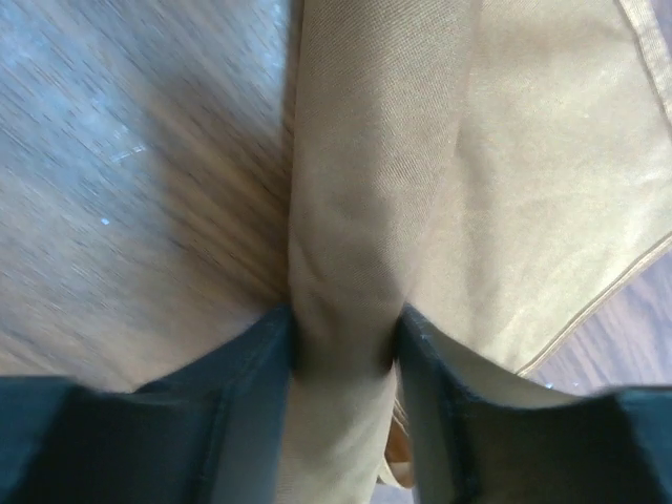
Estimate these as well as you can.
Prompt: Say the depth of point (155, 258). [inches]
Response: 5.1 in.

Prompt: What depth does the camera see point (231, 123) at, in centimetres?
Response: 11.7 cm.

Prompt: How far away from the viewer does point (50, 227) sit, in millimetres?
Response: 116 mm.

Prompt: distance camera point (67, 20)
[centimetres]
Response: 9.6 cm.

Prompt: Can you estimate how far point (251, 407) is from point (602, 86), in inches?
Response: 6.2 in.

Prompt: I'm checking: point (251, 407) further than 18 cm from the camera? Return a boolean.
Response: False

